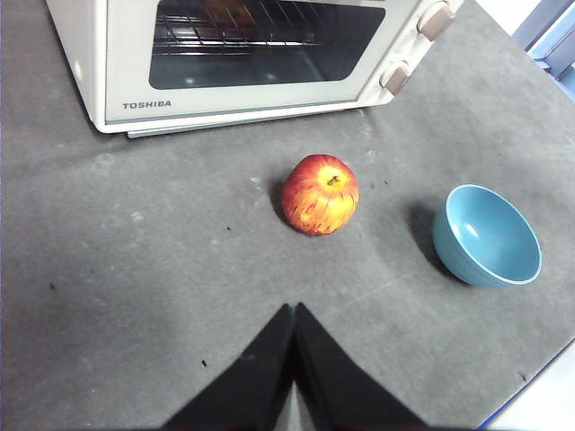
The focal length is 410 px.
how far from the apple are the gripper tips right now
In m, please. Just the number.
0.252

Question for the scene: gripper goes 0.8 m ahead in its facing direction — is the bowl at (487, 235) still beyond it?
no

Is the bowl located at the right of the gripper, in this picture?
yes

